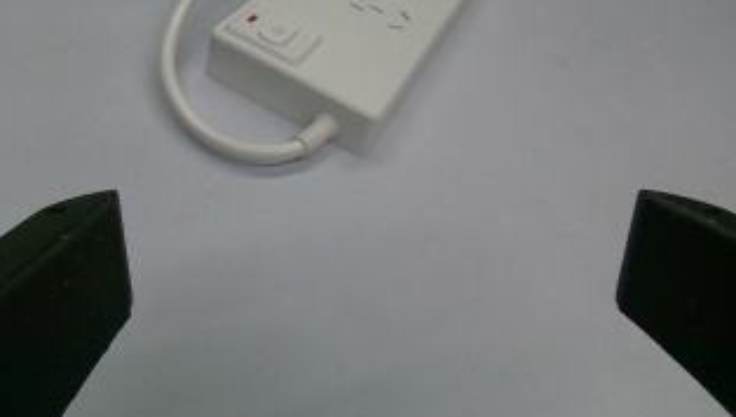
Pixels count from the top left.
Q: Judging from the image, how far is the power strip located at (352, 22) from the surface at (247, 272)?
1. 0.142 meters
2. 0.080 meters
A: 1
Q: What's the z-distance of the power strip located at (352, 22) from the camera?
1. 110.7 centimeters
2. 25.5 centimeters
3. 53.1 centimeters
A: 2
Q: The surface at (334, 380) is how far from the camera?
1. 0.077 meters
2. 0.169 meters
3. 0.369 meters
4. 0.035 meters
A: 2
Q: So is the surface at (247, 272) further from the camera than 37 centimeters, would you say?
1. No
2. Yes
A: 1
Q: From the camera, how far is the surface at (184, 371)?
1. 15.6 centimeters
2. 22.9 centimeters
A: 1
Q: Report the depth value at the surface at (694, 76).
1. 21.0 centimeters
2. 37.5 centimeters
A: 2
